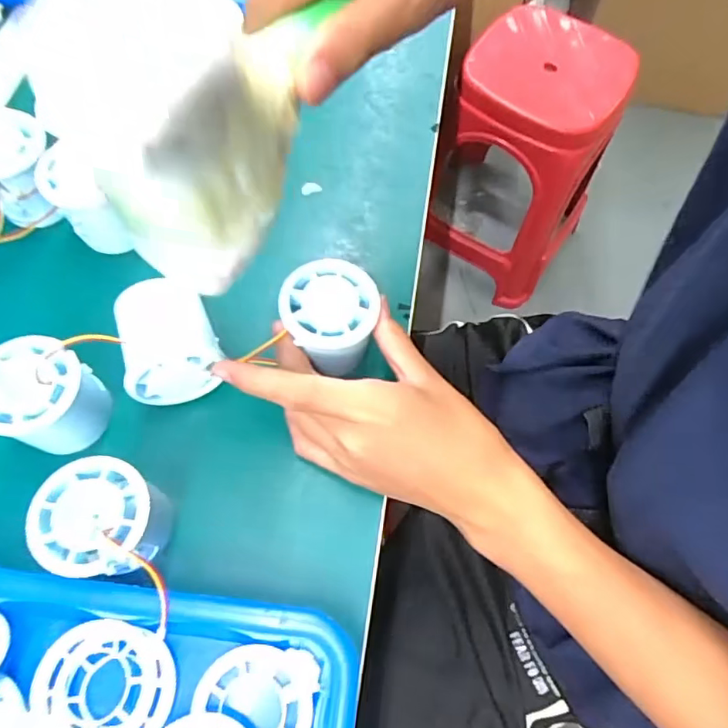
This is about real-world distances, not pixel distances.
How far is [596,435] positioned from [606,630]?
13.2 cm

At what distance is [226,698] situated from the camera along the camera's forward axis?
0.255 m

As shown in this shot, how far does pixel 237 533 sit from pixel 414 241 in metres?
0.233

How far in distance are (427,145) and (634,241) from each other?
1109 mm

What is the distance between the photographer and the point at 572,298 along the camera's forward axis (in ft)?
4.507

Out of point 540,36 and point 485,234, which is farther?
point 485,234

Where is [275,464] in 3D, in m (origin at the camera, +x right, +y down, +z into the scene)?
(-0.052, 0.059, 0.302)

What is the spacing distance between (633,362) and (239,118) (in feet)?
0.896

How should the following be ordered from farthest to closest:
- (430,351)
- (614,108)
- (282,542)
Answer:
(614,108) > (430,351) > (282,542)

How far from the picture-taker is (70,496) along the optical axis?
0.255 metres

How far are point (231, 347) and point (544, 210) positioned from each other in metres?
0.854

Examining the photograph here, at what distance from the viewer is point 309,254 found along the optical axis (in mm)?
378

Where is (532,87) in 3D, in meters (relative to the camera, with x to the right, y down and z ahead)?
(0.290, -0.476, 0.896)

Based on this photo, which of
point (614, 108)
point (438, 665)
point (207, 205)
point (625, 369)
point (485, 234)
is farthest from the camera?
point (485, 234)

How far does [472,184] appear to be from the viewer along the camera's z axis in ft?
4.414

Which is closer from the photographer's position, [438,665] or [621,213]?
[438,665]

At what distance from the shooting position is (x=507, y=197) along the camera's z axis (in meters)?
1.390

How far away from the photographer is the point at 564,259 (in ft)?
4.449

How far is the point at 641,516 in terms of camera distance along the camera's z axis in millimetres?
307

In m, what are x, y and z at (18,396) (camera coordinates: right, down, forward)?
(-0.184, 0.017, 0.275)

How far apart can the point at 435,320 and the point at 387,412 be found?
1086 mm

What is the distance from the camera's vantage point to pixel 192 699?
0.254 metres

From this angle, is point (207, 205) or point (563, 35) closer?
point (207, 205)
